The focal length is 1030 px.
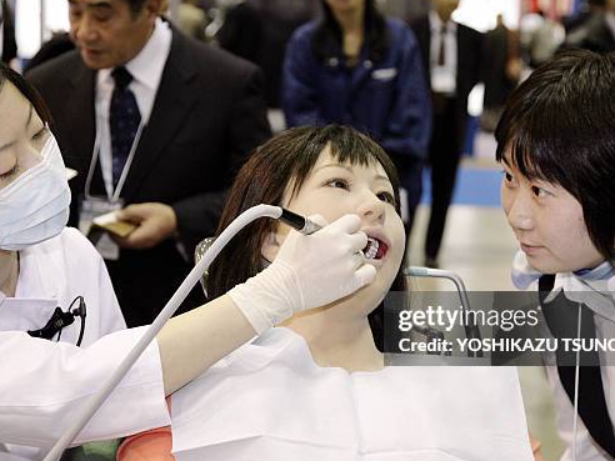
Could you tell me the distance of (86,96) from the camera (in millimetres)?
2753

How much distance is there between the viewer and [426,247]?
19.2 ft

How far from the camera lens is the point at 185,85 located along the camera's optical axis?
2757 millimetres

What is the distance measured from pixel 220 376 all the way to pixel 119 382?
7.7 inches

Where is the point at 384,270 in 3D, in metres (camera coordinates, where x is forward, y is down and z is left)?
(1.69, 0.07, -0.13)

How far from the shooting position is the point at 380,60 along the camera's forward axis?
404 centimetres

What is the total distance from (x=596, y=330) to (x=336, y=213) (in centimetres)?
49

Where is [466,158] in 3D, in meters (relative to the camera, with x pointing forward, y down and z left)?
(10.32, -0.73, -1.60)

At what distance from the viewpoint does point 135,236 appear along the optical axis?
2.58 m

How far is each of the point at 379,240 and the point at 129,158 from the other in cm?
123

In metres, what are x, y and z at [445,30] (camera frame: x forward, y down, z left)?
(5.78, -1.12, -0.77)

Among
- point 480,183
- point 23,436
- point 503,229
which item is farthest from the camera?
point 480,183

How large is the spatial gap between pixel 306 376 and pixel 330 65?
2.55m

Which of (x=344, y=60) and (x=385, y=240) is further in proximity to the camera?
(x=344, y=60)

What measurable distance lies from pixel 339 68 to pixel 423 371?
2492 millimetres

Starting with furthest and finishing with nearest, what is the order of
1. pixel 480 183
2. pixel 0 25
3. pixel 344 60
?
pixel 480 183 → pixel 344 60 → pixel 0 25

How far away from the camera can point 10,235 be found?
5.19ft

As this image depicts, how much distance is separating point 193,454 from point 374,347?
1.42ft

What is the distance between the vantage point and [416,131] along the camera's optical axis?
4.11 m

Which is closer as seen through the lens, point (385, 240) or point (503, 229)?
point (385, 240)

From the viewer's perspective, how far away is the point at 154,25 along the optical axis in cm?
278

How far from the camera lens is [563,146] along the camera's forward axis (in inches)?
63.4
